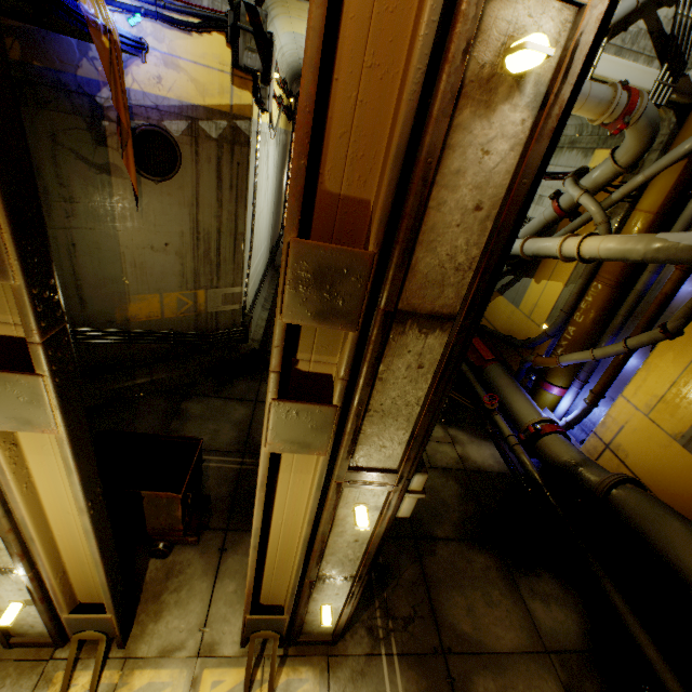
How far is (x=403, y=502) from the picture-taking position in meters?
3.14

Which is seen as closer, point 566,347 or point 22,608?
point 22,608

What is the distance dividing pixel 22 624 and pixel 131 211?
5689 mm

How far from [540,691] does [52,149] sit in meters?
9.70

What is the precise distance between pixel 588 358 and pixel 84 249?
1003 centimetres

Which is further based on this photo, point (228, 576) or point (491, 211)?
point (228, 576)

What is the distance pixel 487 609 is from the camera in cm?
498

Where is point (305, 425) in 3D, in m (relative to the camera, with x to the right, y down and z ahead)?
(-0.28, 0.54, 2.35)

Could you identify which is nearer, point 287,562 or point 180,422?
point 287,562

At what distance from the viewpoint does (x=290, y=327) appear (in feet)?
7.12

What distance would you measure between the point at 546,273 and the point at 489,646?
8928mm

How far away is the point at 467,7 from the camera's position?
53.2 inches

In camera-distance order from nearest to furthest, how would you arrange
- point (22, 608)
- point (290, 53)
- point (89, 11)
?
point (22, 608) < point (89, 11) < point (290, 53)

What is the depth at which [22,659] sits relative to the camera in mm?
3652

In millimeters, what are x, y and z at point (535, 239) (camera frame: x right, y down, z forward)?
(4837, -2715, 8820)

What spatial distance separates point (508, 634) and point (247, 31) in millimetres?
9661

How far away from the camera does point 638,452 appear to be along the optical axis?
675cm

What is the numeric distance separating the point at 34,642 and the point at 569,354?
9975 mm

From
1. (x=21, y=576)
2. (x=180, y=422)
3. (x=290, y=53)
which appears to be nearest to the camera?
(x=21, y=576)

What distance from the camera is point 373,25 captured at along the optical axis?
1.47 metres

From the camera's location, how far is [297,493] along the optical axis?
2992 mm

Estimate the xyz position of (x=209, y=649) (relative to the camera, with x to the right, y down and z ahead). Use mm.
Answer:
(-1586, 3517, 4012)

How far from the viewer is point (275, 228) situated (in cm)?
1470
